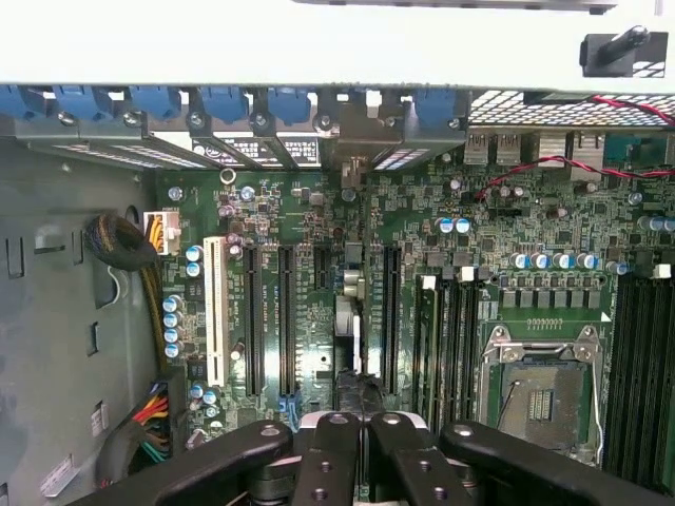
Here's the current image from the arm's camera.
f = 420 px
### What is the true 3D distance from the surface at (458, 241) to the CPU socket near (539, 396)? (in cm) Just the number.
11.0

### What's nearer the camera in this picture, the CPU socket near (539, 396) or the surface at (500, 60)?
surface at (500, 60)

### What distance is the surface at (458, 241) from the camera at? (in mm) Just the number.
245

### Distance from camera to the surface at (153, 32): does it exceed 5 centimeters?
yes

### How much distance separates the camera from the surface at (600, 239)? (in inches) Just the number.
9.7

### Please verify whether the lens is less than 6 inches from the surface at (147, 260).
no

